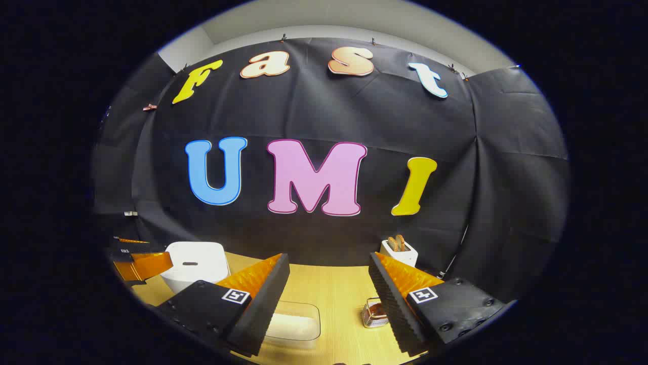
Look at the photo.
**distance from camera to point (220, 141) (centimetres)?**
51.2 cm

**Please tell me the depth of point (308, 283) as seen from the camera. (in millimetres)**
555 mm

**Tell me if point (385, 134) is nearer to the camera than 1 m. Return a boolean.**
true

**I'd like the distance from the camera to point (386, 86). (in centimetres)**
53.2 cm

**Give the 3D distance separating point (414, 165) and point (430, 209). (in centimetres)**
26.3 cm

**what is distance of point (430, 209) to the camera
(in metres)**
0.653 m

